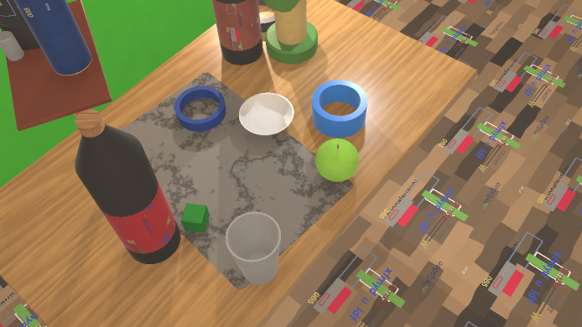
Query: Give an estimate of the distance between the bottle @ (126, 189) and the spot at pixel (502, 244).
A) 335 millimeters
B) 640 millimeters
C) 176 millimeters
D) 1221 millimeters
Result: D)
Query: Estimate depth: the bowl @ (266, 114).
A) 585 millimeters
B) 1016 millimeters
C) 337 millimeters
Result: B)
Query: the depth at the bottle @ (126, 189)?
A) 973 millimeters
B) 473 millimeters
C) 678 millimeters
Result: C)
